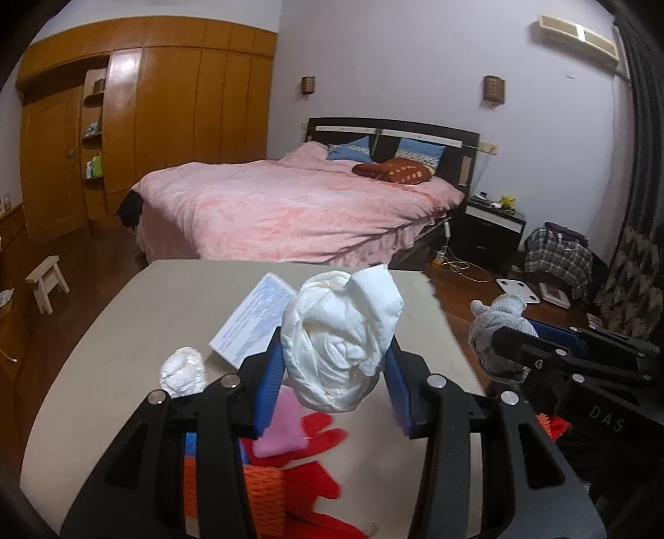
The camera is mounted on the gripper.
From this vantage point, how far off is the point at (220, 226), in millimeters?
610mm
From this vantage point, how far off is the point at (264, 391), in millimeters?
78mm
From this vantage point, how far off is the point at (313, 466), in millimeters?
169mm
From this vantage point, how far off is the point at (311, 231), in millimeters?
736mm
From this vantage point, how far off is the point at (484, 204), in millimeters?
1652mm
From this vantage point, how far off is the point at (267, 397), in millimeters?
79mm
